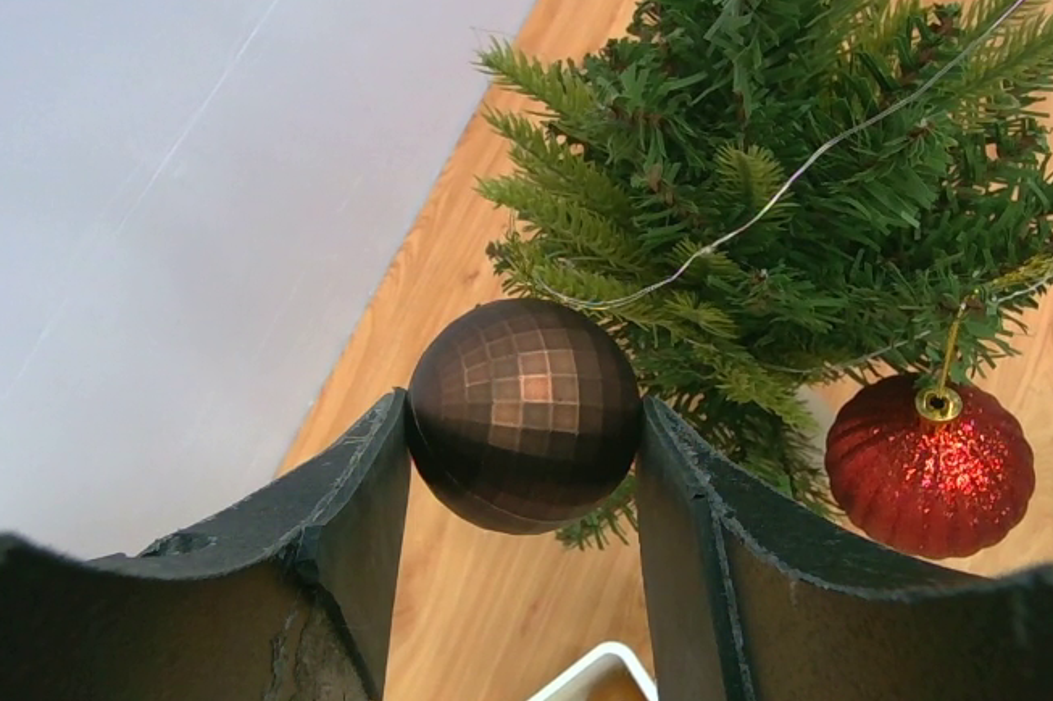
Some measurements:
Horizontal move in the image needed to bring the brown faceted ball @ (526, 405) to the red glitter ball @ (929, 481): right.
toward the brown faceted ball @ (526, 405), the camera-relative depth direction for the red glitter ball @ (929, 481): closer
